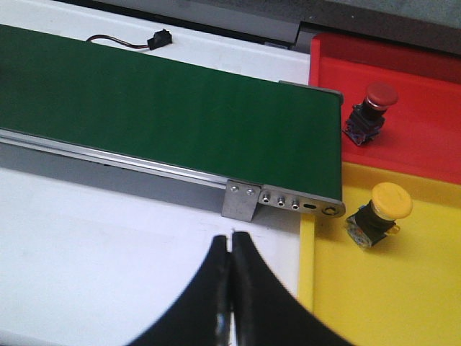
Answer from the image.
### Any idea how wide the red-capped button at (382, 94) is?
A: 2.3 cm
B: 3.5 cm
B

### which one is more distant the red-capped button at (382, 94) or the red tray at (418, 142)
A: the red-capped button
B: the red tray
B

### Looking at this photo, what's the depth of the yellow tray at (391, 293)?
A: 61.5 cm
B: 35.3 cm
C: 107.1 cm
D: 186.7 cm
B

